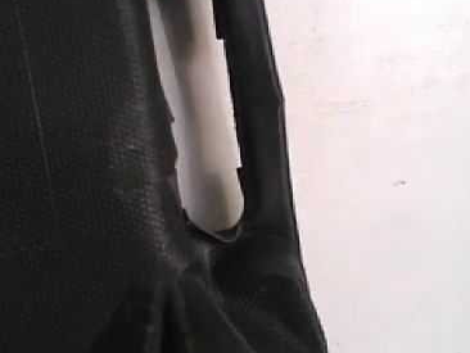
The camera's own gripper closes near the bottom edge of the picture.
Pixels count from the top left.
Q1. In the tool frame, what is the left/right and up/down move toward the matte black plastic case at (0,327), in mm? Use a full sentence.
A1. The sideways and vertical offset from the gripper's axis to the matte black plastic case at (0,327) is 47 millimeters left and 29 millimeters down.

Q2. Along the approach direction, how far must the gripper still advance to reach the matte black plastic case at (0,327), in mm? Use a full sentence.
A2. Counting only the direction the gripper points, the matte black plastic case at (0,327) is ahead of the jaw tips by 50 millimeters.

